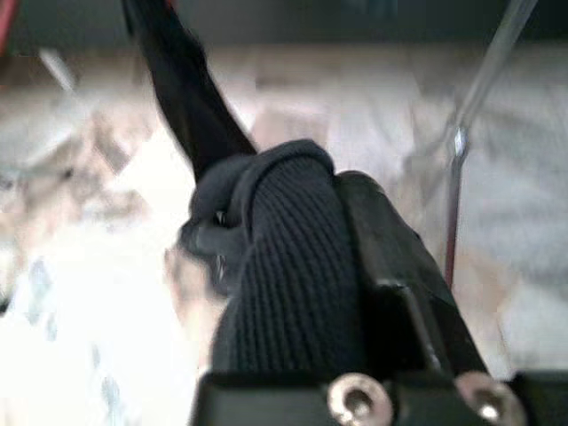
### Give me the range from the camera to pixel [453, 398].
56 millimeters

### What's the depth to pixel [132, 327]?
822 millimeters

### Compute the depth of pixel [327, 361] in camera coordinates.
75 millimeters

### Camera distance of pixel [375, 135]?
1054 millimeters

